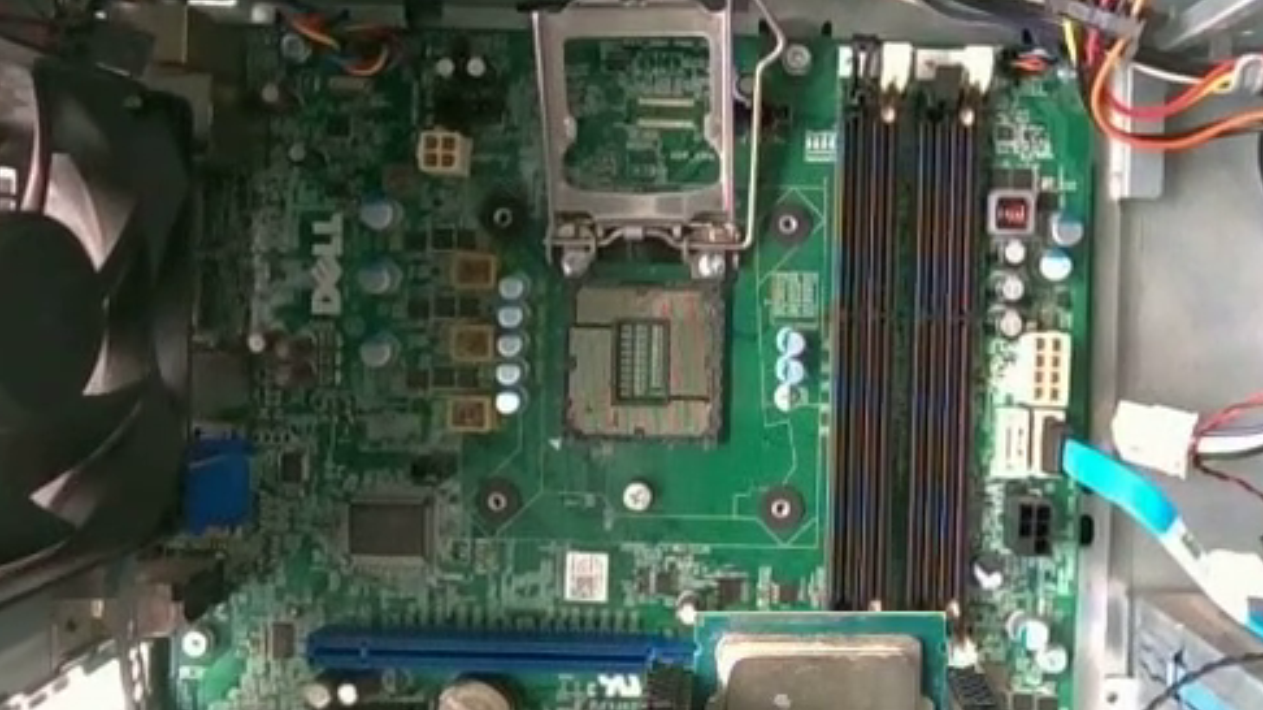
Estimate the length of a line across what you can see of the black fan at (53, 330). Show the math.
True span: about 9.2 cm
Opposite edges: (53, 58), (53, 578)
Apparent span = 578 - 58 = 520 px
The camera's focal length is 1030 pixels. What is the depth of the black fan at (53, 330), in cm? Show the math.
Depth = focal length * true span / apparent span = 1030 * 9.2 / 520 = 18.2 cm
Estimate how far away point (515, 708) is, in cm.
26.7
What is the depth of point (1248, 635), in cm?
24.6
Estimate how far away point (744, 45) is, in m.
0.268
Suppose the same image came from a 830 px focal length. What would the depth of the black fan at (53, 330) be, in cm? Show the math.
Depth = focal length * true span / apparent span = 830 * 9.2 / 520 = 14.7 cm
